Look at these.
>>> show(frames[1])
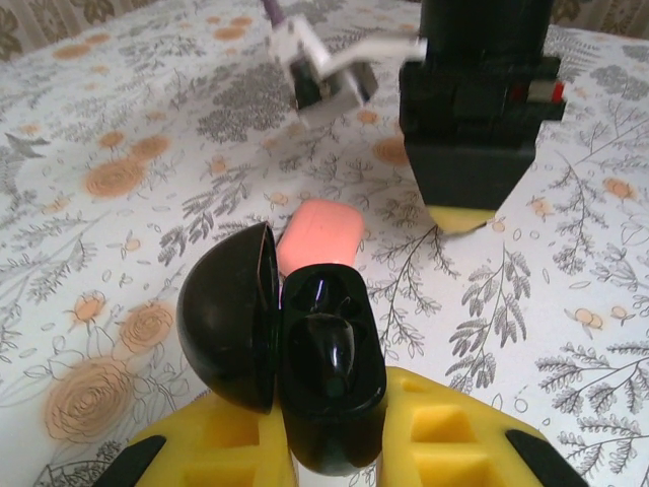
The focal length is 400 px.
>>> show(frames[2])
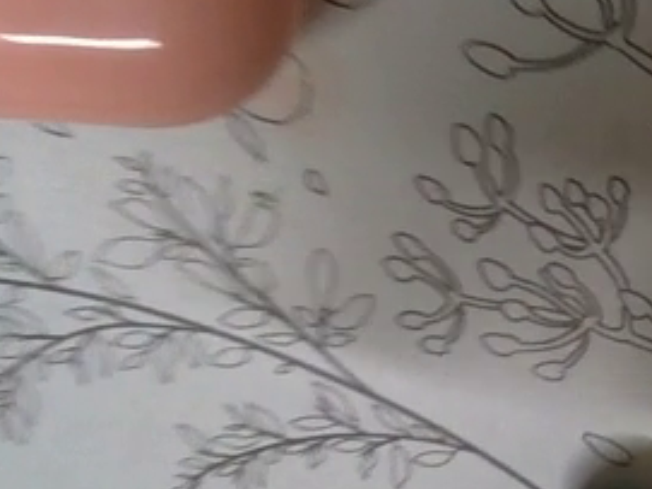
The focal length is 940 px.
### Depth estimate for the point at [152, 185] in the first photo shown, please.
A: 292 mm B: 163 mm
A: 292 mm

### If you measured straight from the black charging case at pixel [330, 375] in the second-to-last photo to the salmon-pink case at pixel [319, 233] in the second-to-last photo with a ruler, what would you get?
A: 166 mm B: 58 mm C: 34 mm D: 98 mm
A: 166 mm

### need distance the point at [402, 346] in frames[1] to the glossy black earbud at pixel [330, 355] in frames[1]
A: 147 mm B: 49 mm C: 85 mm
A: 147 mm

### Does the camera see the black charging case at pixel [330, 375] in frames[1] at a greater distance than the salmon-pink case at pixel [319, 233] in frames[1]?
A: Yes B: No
B: No

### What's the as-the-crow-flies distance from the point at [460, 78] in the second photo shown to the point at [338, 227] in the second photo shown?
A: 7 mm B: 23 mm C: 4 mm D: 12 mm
B: 23 mm

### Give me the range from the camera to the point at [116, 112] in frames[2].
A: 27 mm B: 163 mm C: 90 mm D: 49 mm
C: 90 mm

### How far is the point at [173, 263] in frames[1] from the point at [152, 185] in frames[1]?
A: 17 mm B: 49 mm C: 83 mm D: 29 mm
C: 83 mm

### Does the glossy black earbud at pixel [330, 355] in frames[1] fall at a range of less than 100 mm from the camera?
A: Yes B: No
A: Yes

